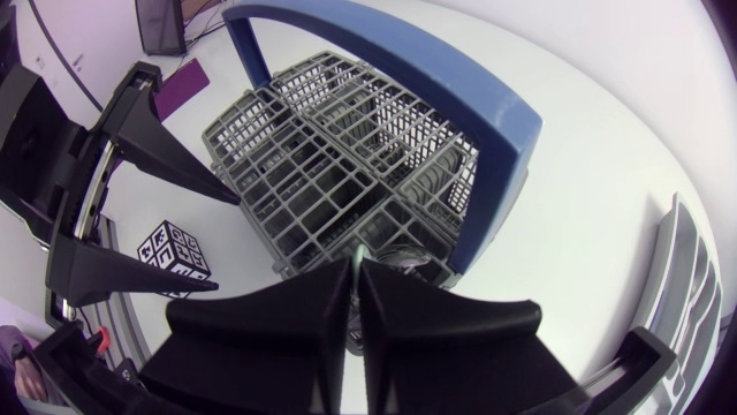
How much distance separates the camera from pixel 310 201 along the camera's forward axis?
15.6cm

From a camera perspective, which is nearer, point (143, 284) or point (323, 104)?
point (143, 284)

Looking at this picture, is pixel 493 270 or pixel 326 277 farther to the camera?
pixel 493 270

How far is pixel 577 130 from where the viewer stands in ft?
0.945

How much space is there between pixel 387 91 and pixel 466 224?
144mm

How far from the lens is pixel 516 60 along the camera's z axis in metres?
0.380

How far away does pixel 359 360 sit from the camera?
0.203m

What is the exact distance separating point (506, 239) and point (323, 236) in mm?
198

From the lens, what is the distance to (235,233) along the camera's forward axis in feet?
0.932

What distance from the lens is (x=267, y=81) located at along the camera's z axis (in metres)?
0.213

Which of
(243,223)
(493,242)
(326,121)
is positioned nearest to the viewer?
(326,121)

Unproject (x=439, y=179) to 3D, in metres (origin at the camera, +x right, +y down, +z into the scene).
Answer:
(0.049, -0.009, 0.154)

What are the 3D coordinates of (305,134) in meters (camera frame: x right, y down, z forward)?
(-0.037, -0.042, 0.179)

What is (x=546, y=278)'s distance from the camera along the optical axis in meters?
0.208

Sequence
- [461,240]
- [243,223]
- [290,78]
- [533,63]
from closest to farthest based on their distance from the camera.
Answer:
[461,240] → [290,78] → [243,223] → [533,63]

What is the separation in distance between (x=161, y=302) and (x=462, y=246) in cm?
35.5

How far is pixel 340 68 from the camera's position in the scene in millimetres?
220

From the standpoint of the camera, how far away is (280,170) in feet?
0.554

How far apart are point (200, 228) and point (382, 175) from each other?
267 mm

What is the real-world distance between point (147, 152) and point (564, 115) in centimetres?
48.7

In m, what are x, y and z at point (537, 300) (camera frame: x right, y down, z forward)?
(0.178, 0.105, 0.200)

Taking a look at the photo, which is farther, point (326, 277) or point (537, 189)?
point (537, 189)
